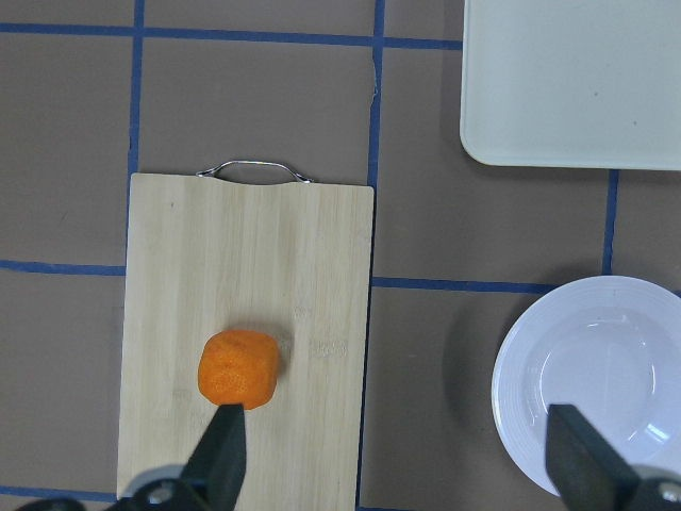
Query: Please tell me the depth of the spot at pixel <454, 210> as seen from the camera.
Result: 497 millimeters.
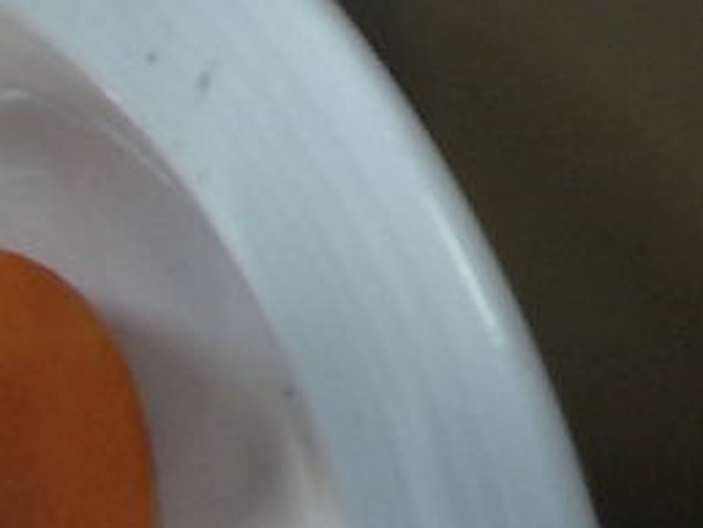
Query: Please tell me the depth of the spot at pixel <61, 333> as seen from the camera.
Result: 158 millimeters.
